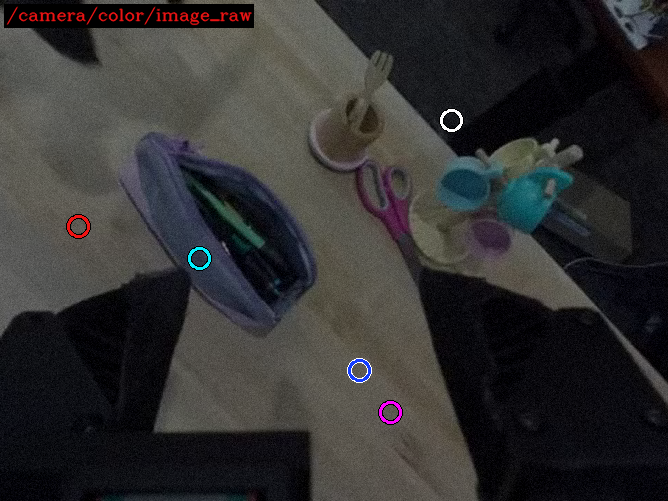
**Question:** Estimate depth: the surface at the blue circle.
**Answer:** About 55.7 cm.

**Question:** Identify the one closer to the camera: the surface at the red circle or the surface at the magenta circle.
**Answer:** Pretty sure it's the surface at the red circle.

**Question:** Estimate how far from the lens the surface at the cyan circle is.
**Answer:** Roughly 43.5 cm.

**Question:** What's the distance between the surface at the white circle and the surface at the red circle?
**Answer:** Close to 170.8 cm.

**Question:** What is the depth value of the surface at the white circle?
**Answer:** It's about 196.2 cm away.

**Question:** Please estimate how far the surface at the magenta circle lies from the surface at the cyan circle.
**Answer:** Straight line: 27.5 cm.

